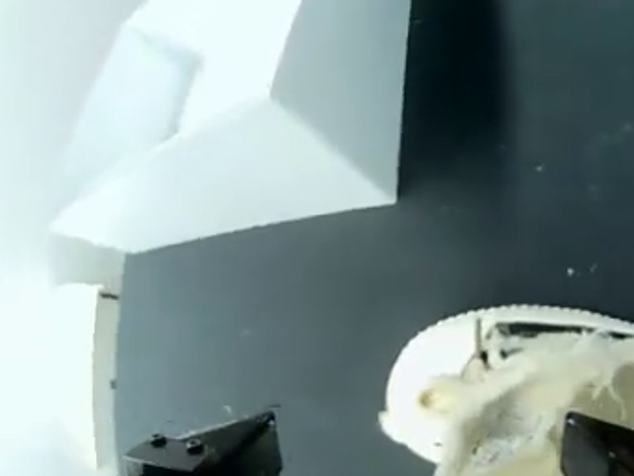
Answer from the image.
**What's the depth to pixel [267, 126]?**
About 19.2 centimetres.

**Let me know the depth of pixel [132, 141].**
About 44.8 centimetres.

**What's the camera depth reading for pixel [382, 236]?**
About 27.9 centimetres.

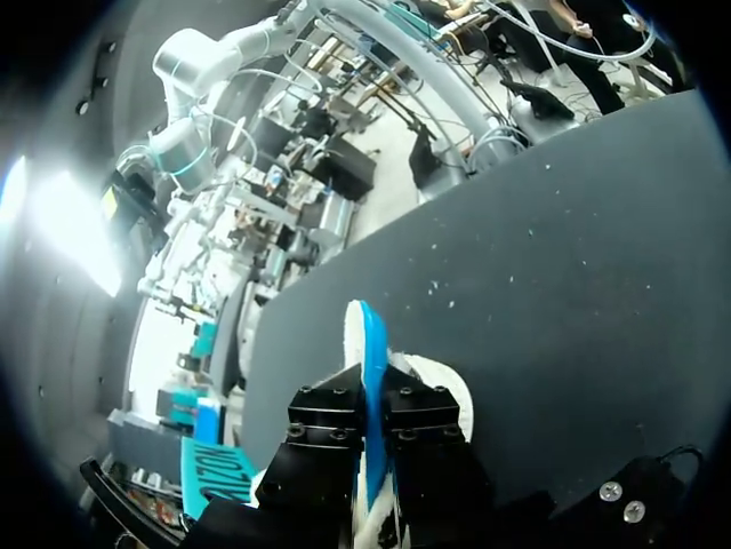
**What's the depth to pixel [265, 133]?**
About 165.9 centimetres.

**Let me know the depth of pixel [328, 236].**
About 191.6 centimetres.

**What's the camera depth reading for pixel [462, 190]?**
About 20.9 centimetres.

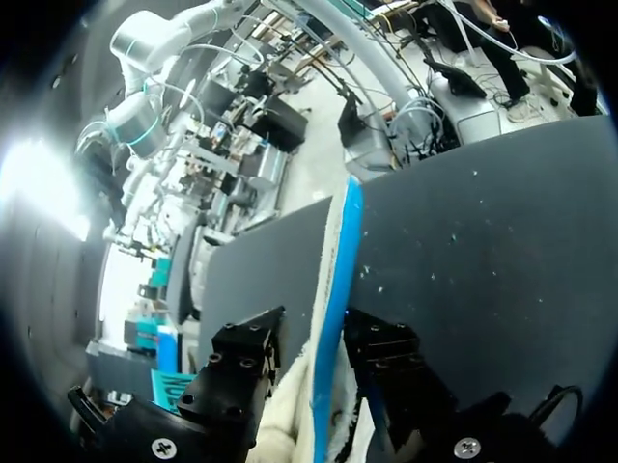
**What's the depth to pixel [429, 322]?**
About 13.2 centimetres.

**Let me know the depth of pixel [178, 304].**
About 94.0 centimetres.

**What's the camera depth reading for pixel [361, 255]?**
About 20.1 centimetres.

